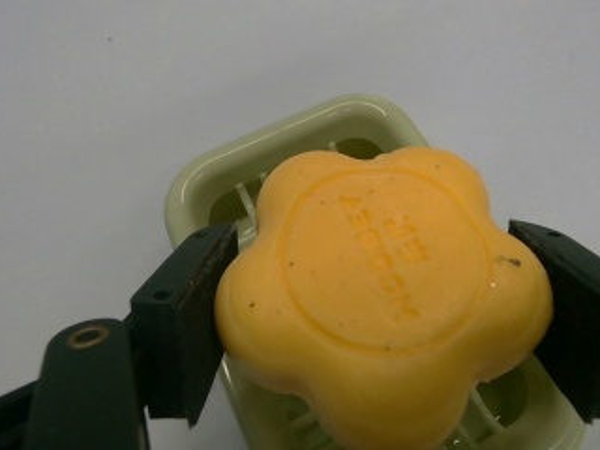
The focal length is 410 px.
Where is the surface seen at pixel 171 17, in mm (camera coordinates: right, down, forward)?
(-62, -101, 202)

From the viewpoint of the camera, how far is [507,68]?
0.174m

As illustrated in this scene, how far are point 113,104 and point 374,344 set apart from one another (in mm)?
170

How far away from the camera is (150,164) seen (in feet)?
0.563

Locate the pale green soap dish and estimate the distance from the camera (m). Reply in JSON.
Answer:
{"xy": [212, 188], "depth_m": 0.135}

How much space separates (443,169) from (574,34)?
16.0 cm

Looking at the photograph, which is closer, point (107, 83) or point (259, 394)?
point (259, 394)

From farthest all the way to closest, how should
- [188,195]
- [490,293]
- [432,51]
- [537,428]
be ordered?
[432,51] > [188,195] > [537,428] > [490,293]

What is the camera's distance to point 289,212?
0.074 metres

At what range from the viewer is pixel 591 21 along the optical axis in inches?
7.07

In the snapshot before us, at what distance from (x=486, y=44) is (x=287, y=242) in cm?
16.4

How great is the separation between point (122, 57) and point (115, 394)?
0.595 feet

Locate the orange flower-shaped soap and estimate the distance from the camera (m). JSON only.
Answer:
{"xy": [383, 285], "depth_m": 0.065}

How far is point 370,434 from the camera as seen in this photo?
0.061 metres

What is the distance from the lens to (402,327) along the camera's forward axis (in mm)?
62

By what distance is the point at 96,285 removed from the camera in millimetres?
154

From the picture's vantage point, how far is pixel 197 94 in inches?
7.19

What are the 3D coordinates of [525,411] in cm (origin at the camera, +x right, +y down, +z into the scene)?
(5.9, 4.9, 10.2)

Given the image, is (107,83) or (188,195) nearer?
(188,195)
